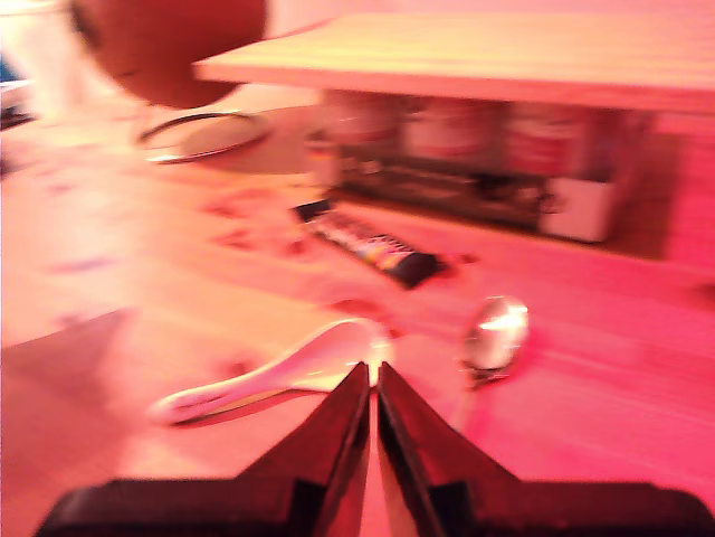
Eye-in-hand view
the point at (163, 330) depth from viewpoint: 0.392 m
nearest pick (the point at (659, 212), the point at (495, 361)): The point at (495, 361)
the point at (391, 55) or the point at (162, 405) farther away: The point at (391, 55)
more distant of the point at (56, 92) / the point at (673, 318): The point at (56, 92)
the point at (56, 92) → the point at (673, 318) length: 1.178 m
